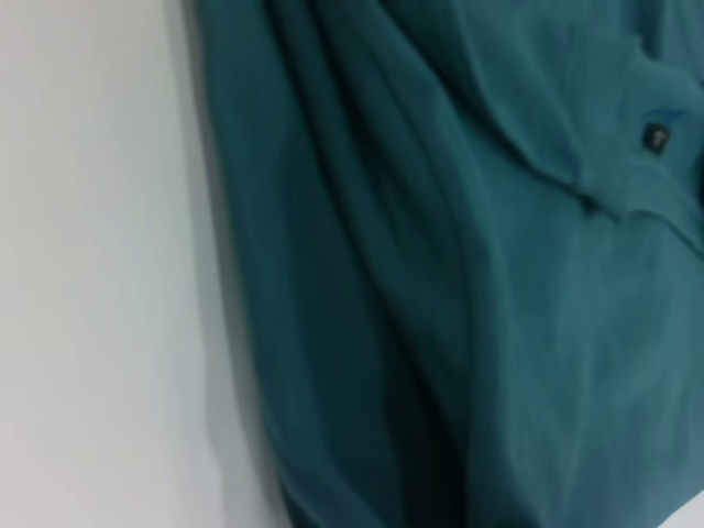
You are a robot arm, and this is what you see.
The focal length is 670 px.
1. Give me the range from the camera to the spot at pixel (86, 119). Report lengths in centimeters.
Around 15.7 centimeters
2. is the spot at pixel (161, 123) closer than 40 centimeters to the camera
Yes
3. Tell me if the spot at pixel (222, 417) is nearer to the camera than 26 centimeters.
Yes
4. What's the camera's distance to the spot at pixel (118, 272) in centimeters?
Around 15.7 centimeters
